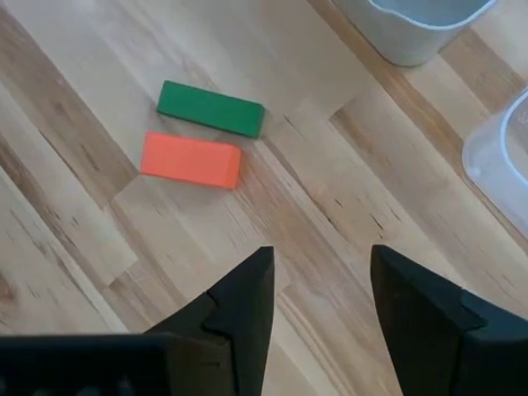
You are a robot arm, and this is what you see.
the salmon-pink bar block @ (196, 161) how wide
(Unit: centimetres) My estimate is 2.8 cm.
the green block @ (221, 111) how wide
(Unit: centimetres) My estimate is 2.4 cm.
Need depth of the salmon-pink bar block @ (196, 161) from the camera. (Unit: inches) Around 9.4 in.
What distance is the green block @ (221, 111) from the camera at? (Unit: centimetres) I'd say 25.3 cm.
